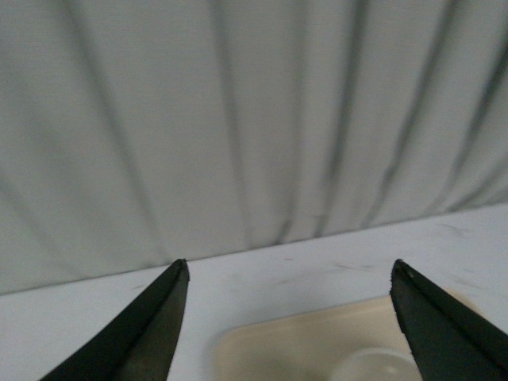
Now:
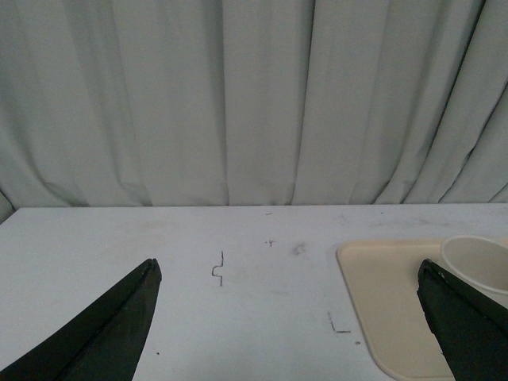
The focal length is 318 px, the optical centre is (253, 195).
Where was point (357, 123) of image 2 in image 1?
[218, 164]
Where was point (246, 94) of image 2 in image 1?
[15, 153]
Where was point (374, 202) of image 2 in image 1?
[279, 243]
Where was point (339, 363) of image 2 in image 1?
out of view
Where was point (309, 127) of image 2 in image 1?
[146, 181]
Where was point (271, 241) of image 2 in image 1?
hidden
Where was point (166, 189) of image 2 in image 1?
out of view
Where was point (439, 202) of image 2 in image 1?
[362, 227]
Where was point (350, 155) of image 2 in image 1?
[223, 202]
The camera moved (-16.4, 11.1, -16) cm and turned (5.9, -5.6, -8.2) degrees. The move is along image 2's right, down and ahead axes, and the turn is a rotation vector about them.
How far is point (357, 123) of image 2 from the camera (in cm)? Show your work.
Match in image 1: (218, 164)
Lens distortion: small
Without the rotation = (218, 164) rotated by (-5.9, 5.6, 8.2) degrees = (252, 194)
Shift in x = 252 - 357 = -105 px
Pixels from centre = 252 - 253 = -1 px
Depth = (focal length · move right - pixels from centre · move ahead) / shift = (318 · (-16.4) - (-1) · (-16)) / (-105) = (-5215.2 - 16) / (-105) = -5231.2 / (-105) = 49.8 cm
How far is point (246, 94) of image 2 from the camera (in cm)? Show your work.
Match in image 1: (15, 153)
Lens distortion: small
Without the rotation = (15, 153) rotated by (-5.9, 5.6, 8.2) degrees = (68, 159)
Shift in x = 68 - 246 = -178 px
Pixels from centre = 68 - 253 = -185 px
Depth = (focal length · move right - pixels from centre · move ahead) / shift = (318 · (-16.4) - (-185) · (-16)) / (-178) = (-5215.2 - 2960) / (-178) = -8175.2 / (-178) = 45.9 cm
